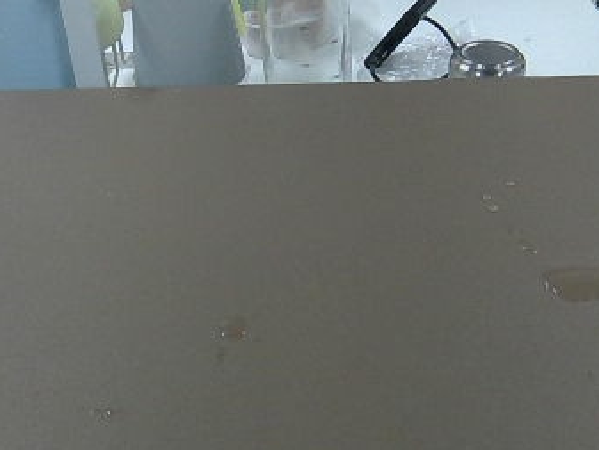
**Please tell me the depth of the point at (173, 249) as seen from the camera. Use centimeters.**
Maybe 36.0 cm.

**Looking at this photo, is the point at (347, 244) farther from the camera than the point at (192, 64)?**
No

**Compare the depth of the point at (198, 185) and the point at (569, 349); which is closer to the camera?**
The point at (569, 349).

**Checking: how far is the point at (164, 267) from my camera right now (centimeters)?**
Maybe 34.9 cm.

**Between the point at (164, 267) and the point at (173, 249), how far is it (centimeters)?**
~1.3 cm

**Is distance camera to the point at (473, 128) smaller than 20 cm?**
No

